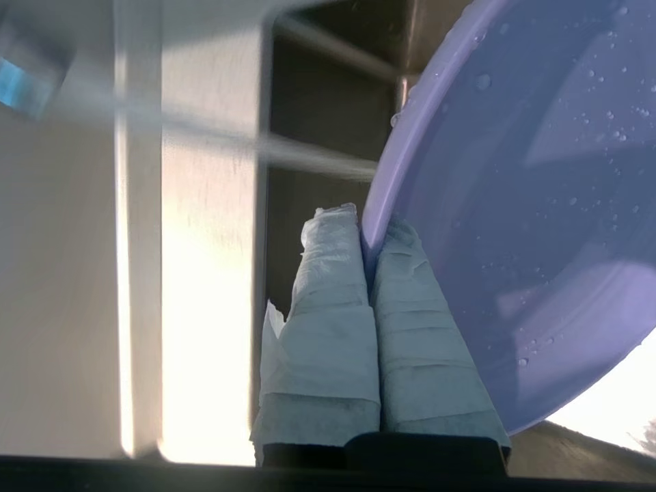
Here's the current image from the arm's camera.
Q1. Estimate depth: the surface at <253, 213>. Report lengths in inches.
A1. It's 16.3 in away.

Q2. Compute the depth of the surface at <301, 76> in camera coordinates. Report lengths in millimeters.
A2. That's 438 mm.

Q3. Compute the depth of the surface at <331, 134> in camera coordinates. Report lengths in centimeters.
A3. Around 48.9 cm.

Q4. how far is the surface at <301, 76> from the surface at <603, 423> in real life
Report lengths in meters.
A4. approx 0.461 m

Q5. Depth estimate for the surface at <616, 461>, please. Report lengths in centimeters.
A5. The depth is 43.0 cm.

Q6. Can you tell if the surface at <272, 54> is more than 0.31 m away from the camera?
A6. yes

